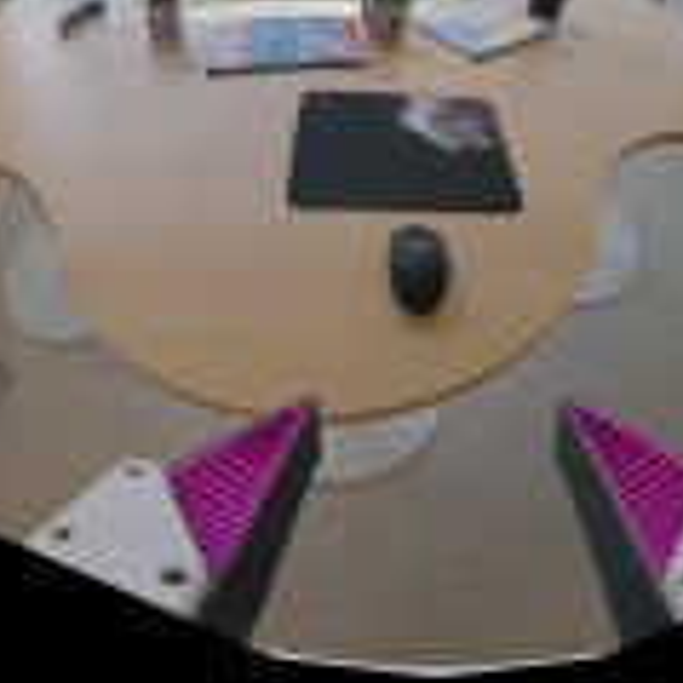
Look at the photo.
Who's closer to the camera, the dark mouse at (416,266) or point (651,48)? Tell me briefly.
Should be the dark mouse at (416,266).

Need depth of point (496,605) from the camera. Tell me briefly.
The depth is 99.2 centimetres.

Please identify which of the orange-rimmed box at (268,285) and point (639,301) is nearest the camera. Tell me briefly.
I can't find the orange-rimmed box in this picture.

